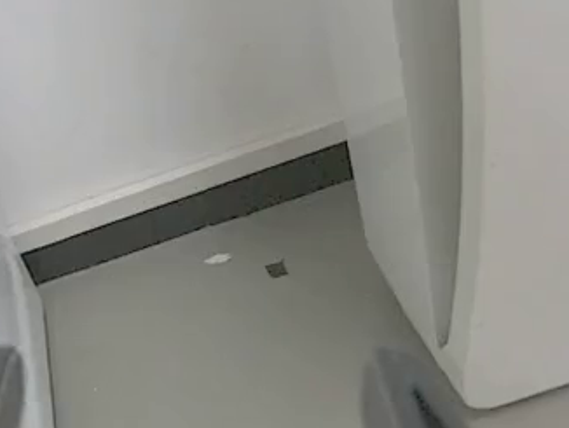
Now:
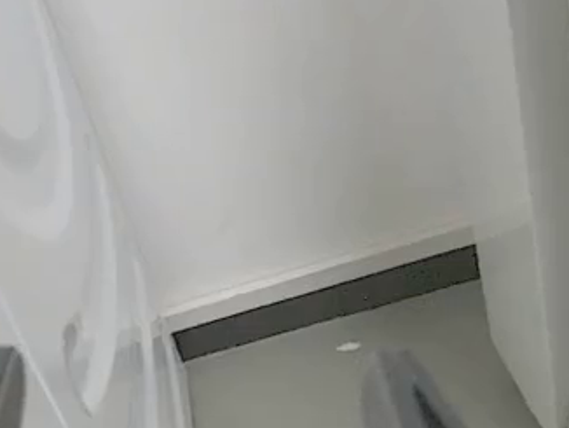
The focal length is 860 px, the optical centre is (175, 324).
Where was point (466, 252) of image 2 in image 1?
[338, 150]
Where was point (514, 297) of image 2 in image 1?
[387, 198]
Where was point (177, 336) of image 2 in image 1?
[27, 257]
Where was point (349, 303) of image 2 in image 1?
[220, 209]
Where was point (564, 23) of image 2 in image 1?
out of view
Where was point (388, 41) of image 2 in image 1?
out of view
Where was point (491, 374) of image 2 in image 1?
[367, 282]
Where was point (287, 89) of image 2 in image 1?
out of view
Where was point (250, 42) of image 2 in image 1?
out of view
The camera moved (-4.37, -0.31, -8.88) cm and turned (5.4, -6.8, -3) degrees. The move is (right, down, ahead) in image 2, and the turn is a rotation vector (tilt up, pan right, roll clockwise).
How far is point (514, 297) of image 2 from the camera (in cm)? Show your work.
Same point in image 1: (387, 198)
Lens distortion: small
With the camera's turn undone = (387, 198) rotated by (-5.4, 6.8, 3) degrees = (501, 291)
Shift in x = 501 - 514 = -13 px
Pixels from centre = 501 - 175 = 326 px
Depth = (focal length * move right - pixels from centre * move ahead) / shift = (860 * (-4.37) - 326 * (-8.88)) / (-13) = (-3758.2 - (-2894.88)) / (-13) = -863.32 / (-13) = 66.4 cm
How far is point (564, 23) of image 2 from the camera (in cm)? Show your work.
Same point in image 1: out of view, so can't triangulate
Depth by eye ≈ 46.6 cm
